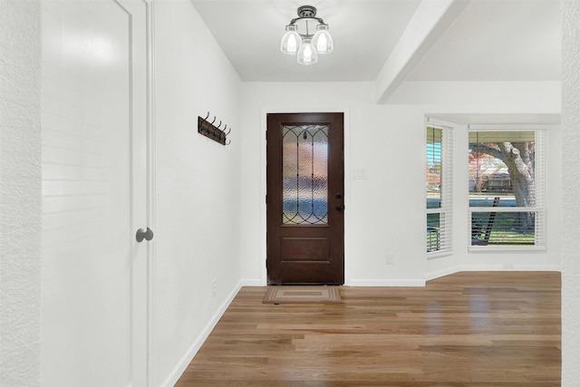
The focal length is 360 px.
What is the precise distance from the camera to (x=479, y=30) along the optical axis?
279 cm

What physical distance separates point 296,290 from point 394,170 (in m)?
1.77

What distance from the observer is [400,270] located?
4.21 meters

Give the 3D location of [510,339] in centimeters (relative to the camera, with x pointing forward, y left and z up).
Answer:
(274, -168, -111)

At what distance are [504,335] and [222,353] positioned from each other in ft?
7.09

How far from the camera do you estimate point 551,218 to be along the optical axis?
4965mm

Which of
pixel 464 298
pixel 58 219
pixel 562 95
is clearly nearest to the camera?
pixel 562 95

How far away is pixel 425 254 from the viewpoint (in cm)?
426

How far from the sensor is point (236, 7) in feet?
8.11

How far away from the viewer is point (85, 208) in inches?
51.0

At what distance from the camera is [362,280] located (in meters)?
4.22

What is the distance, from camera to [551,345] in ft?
8.62

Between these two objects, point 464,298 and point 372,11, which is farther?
point 464,298

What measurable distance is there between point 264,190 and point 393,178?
1518 millimetres

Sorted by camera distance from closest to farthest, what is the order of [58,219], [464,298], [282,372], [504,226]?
1. [58,219]
2. [282,372]
3. [464,298]
4. [504,226]

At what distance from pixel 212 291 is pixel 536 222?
4.56 meters

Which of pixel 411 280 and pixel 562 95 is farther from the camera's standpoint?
pixel 411 280

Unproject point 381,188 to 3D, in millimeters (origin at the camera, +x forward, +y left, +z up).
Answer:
(4195, -1070, 63)

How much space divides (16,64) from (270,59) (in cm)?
292

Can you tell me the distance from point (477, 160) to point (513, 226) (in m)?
1.05

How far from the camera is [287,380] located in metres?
2.17

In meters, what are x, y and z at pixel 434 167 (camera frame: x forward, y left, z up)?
(4.67, -1.87, 0.34)

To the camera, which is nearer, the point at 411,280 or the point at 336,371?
the point at 336,371
